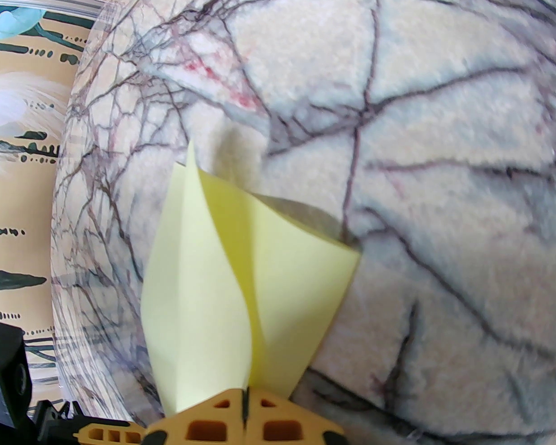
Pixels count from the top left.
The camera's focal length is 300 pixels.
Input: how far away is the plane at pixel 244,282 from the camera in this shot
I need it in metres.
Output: About 0.100 metres
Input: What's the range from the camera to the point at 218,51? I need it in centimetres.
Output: About 11.9 centimetres
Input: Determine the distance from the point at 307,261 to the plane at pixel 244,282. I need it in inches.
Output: About 1.0 inches
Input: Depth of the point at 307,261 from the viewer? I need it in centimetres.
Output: About 8.5 centimetres
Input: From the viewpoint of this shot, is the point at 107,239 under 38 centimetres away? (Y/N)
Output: Y
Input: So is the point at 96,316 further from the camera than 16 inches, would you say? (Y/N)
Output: N
